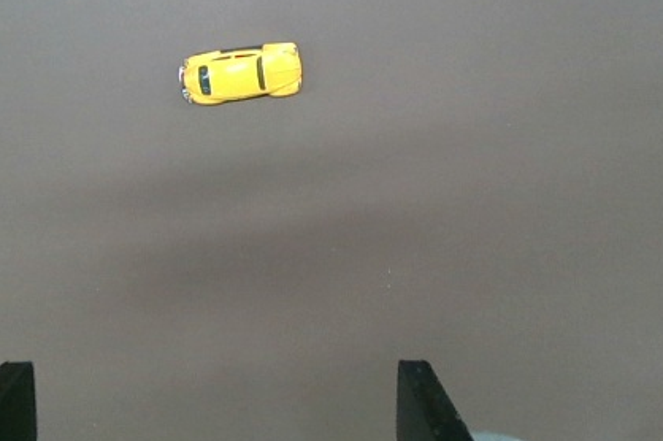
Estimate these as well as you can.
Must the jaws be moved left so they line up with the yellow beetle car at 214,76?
Yes.
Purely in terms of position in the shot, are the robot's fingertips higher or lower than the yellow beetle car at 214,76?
Lower.
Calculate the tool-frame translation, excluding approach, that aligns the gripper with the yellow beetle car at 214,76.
Left by 1.1 in, then up by 3.3 in.
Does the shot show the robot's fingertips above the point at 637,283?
No.
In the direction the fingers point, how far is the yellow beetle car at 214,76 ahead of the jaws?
Roughly 15.1 in.
